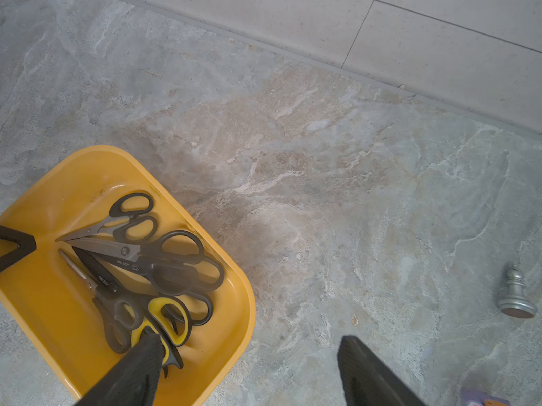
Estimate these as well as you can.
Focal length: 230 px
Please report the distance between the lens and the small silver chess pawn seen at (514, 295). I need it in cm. 28.5 cm
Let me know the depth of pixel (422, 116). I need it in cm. 35.5 cm
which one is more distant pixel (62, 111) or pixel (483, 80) pixel (483, 80)
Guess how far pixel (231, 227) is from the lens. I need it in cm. 28.3 cm
